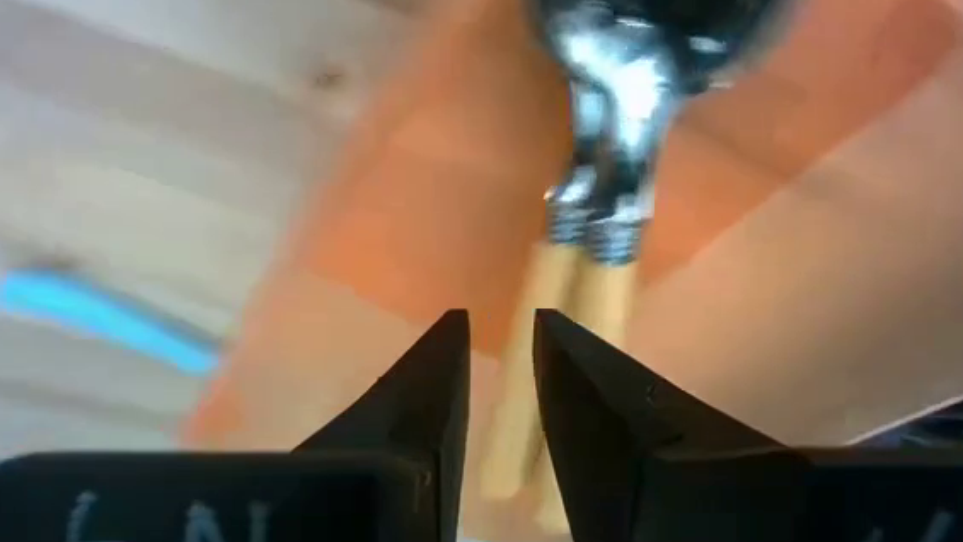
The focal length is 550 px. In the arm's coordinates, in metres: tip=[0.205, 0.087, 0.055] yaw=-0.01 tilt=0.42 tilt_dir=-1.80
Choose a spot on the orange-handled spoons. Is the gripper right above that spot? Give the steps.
Orange-handled spoons: at (590, 309)
Spot straight below the gripper: (519, 158)
Error right in the picture ≈ 0.018 m
Error up in the picture ≈ -0.013 m
Picture right, in the arm's axes = (cos(yaw), sin(yaw)) = (cos(-0.01), sin(-0.01)) = (1.000, -0.010)
Picture up, in the arm's axes = (-sin(yaw), cos(yaw)) = (0.010, 1.000)
Move = error right × picture right + error up × picture up = 0.018 × (1.000, -0.010) + (-0.013) × (0.010, 1.000) = (0.018, -0.013) m
Goal = tip + move = (0.205, 0.087) + (0.018, -0.013) = (0.223, 0.074) m
Length of the move = √(0.018² + (-0.013)²) = 0.022 m
Lined up (within 0.02 m)? 0.022 ≥ 0.02, so no
